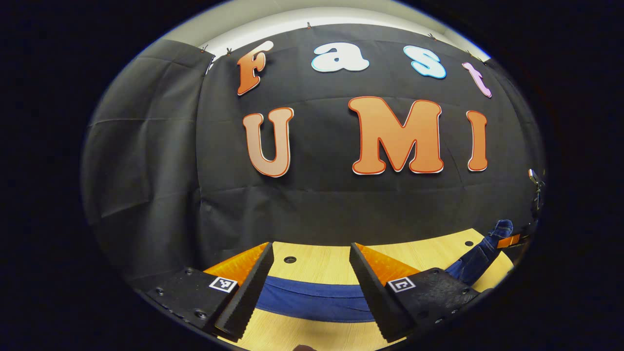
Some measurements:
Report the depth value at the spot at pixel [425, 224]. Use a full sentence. The scene depth at the spot at pixel [425, 224] is 53.5 centimeters.
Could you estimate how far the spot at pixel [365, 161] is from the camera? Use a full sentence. The image puts the spot at pixel [365, 161] at a depth of 51.9 centimeters.
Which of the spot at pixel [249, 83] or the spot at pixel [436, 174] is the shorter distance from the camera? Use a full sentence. The spot at pixel [249, 83] and the spot at pixel [436, 174] differ in depth, and the closer of them is the spot at pixel [436, 174].
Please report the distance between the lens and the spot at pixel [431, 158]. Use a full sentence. Relative to the camera, the spot at pixel [431, 158] sits at a depth of 44.8 centimeters.
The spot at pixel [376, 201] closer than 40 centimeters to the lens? No
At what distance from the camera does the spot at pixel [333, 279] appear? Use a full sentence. The spot at pixel [333, 279] sits 47.3 centimeters from the camera.
